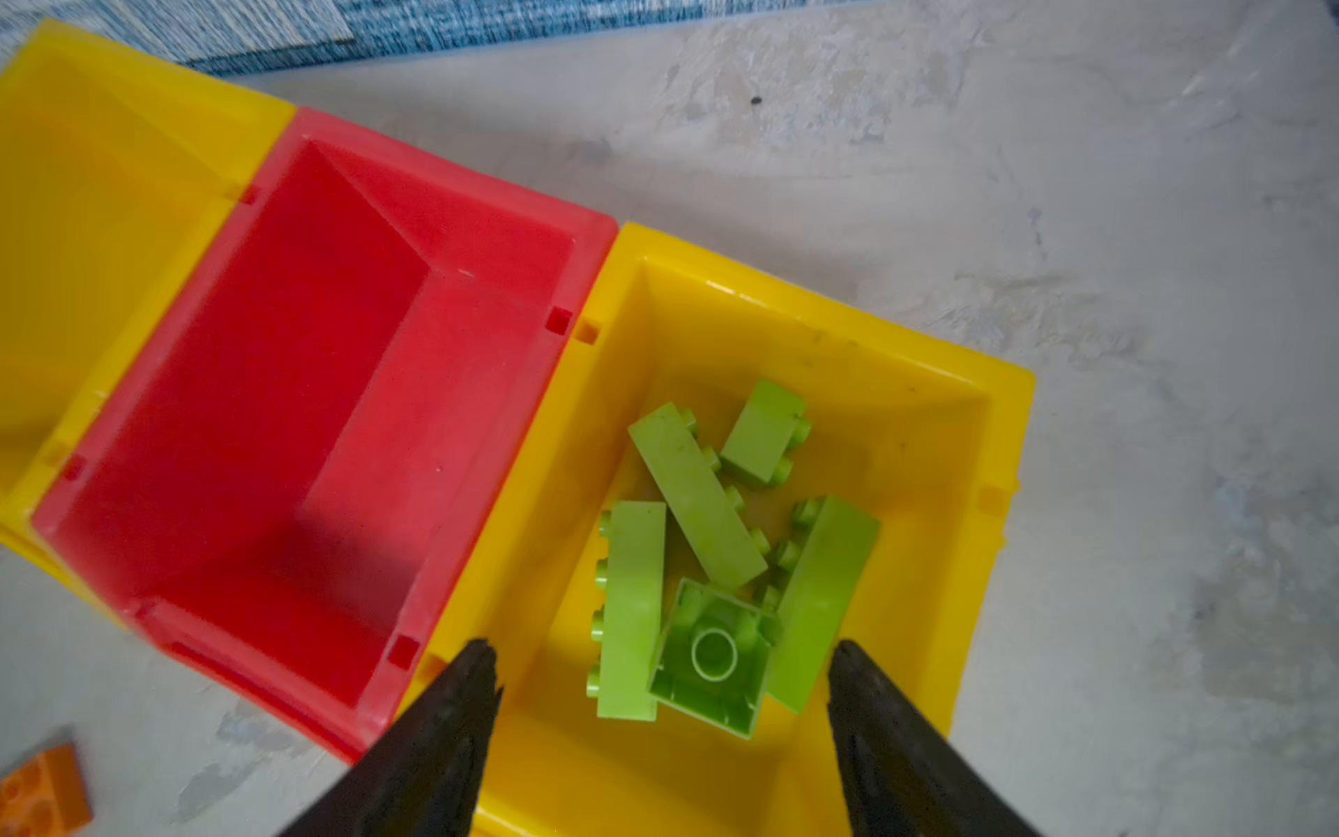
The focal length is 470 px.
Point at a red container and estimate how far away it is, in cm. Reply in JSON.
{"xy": [267, 503], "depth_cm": 18.4}
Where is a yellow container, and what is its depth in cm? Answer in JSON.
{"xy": [685, 323], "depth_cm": 15.6}
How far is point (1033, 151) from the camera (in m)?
0.223
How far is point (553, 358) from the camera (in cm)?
13.1
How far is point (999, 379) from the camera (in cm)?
12.2
